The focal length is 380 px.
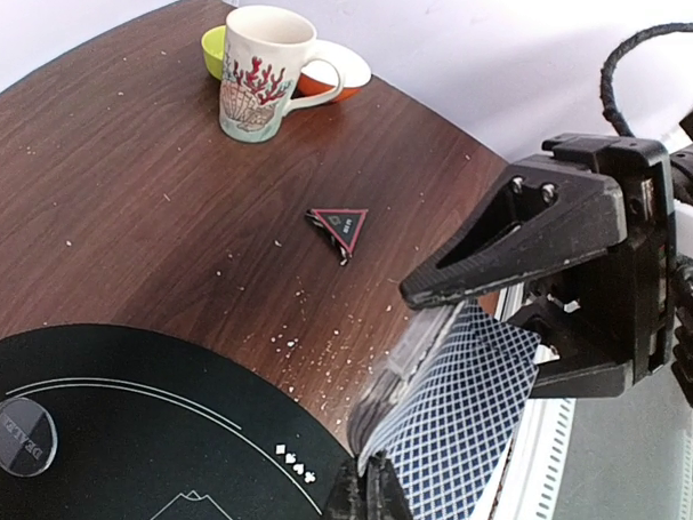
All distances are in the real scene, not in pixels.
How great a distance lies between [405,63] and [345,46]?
0.120 m

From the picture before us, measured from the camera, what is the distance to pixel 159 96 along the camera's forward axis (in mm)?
420

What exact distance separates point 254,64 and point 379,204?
211 millimetres

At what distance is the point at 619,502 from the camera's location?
33.3cm

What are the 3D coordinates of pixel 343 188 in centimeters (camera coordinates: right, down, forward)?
(-0.4, -8.3, 43.9)

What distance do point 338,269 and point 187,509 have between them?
0.843 ft

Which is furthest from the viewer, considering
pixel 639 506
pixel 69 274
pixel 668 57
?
pixel 668 57

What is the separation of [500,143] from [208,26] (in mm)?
548

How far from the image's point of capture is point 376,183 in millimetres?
462

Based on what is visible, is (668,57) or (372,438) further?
(668,57)

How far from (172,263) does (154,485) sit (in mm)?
189

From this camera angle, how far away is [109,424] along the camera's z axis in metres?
0.236

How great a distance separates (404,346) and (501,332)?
55mm

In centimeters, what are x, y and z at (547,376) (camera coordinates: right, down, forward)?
(7.7, 4.4, 12.9)

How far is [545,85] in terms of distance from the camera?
1.726ft

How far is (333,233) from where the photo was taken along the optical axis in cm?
38.9

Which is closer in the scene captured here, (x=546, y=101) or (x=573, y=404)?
(x=573, y=404)

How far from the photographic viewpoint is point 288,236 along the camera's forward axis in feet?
1.248

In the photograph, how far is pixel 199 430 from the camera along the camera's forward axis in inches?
10.24

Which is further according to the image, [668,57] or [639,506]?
[668,57]

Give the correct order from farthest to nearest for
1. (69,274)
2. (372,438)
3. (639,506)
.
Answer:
(639,506) > (69,274) > (372,438)

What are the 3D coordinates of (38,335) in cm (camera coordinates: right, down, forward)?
(-25.6, 5.9, 24.4)

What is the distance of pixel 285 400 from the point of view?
29.5 centimetres
